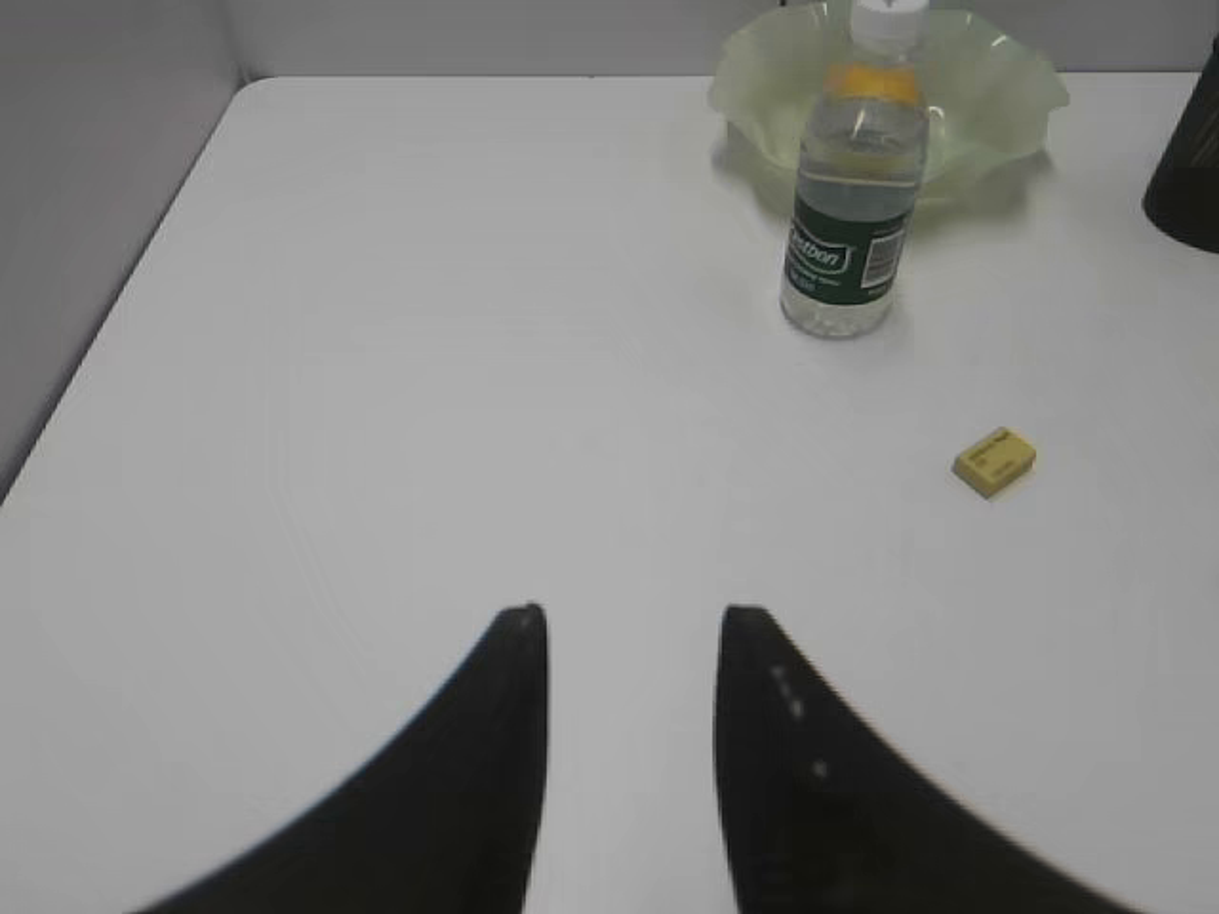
Let's figure out how wide the yellow eraser at (1000, 457) is.
2.3 cm
Estimate depth: the bottle at (865, 138).
42.2 cm
How big is the yellow eraser at (1000, 457) along its longest side?
3.4 cm
